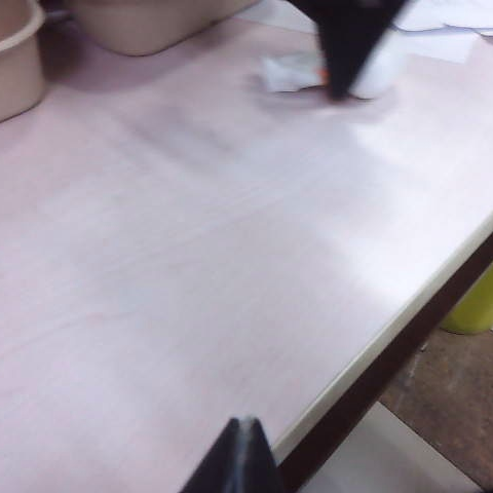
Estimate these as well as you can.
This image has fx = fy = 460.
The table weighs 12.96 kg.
Could you work out how far sideways the hand has to go to line up with the point seen at (x=379, y=75)? A rough figure will do.
Right by 60mm.
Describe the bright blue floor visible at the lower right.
The floor at the lower right is brown, not bright blue.
How far ahead of the fingertips is the point seen at (x=379, y=75), measured along the gripper's pointing direction? A rough figure will do.
234mm.
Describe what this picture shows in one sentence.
A blurry view over a pale tabletop shows beige containers at the upper left, a white object and papers near the far side, and dark gripper parts at the top and bottom edges.
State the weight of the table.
The table weighs 12.96 kg.
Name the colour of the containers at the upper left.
Beige
